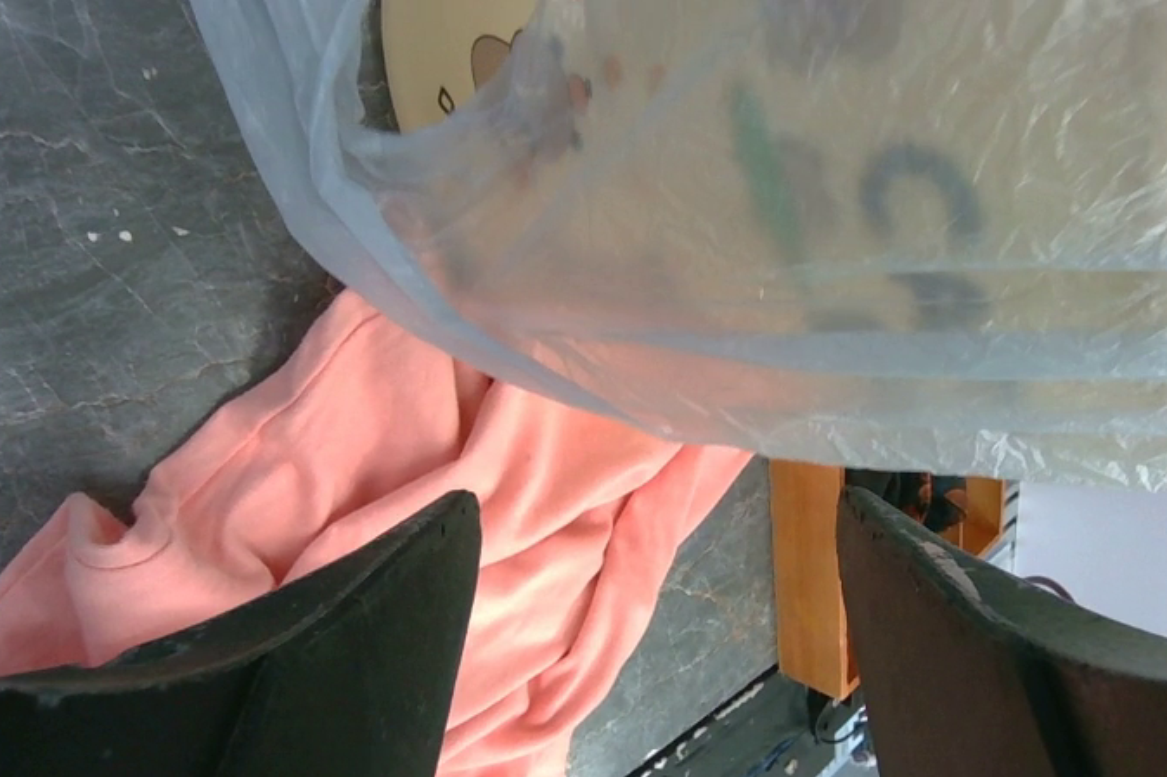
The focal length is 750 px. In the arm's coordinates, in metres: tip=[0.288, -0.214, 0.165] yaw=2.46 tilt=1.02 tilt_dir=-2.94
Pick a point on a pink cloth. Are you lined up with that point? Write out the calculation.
Pink cloth: pixel (374, 428)
Spot straight below the gripper: (359, 426)
Gap right in the picture: about 0.005 m
Gap up in the picture: about -0.001 m
Picture right, in the arm's axes = (cos(yaw), sin(yaw)) = (cos(2.46), sin(2.46)) = (-0.777, 0.630)
Picture up, in the arm's axes = (-sin(yaw), cos(yaw)) = (-0.630, -0.777)
Move = gap right * picture right + gap up * picture up = 0.005 * (-0.777, 0.630) + (-0.001) * (-0.630, -0.777) = (-0.003, 0.004) m
Target = tip + move = (0.288, -0.214) + (-0.003, 0.004) = (0.285, -0.210) m
Length of the move = sqrt((-0.003)^2 + 0.004^2) = 0.005 m
Lined up (within 0.02 m)? 0.005 < 0.02, so yes
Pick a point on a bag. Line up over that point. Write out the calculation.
Bag: pixel (915, 232)
Spot straight below the gripper: (359, 426)
Gap right in the picture: about 0.026 m
Gap up in the picture: about 0.052 m
Picture right, in the arm's axes = (cos(yaw), sin(yaw)) = (cos(2.46), sin(2.46)) = (-0.777, 0.630)
Picture up, in the arm's axes = (-sin(yaw), cos(yaw)) = (-0.630, -0.777)
Move = gap right * picture right + gap up * picture up = 0.026 * (-0.777, 0.630) + 0.052 * (-0.630, -0.777) = (-0.053, -0.024) m
Target = tip + move = (0.288, -0.214) + (-0.053, -0.024) = (0.235, -0.238) m
Length of the move = sqrt((-0.053)^2 + (-0.024)^2) = 0.058 m
Lined up to begin with (within 0.02 m)? 0.058 >= 0.02, so no
